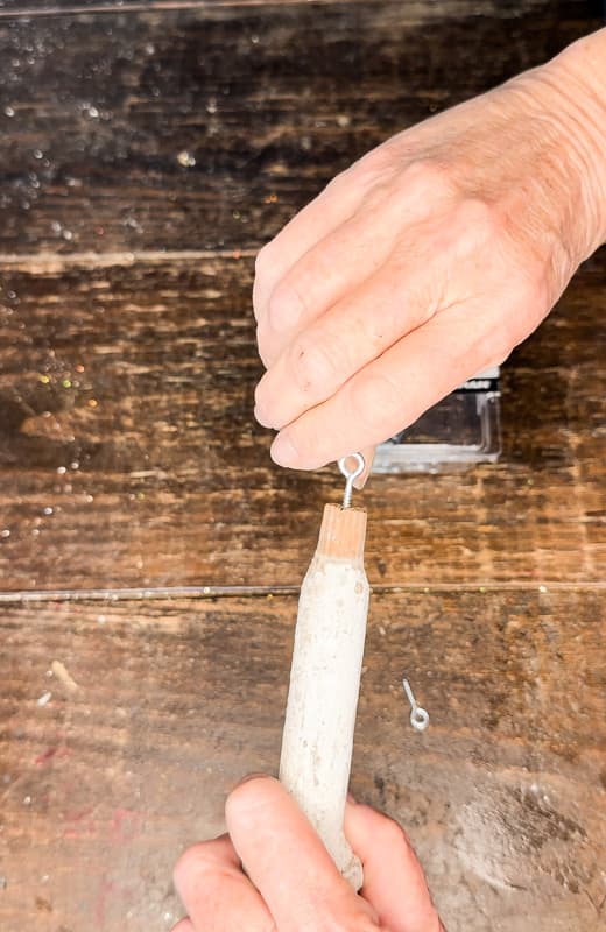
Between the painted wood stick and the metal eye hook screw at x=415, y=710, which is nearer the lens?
the painted wood stick
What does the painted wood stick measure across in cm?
2.0 cm
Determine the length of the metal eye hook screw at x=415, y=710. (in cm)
2.1 cm
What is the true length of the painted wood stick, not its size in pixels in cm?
11.1 cm
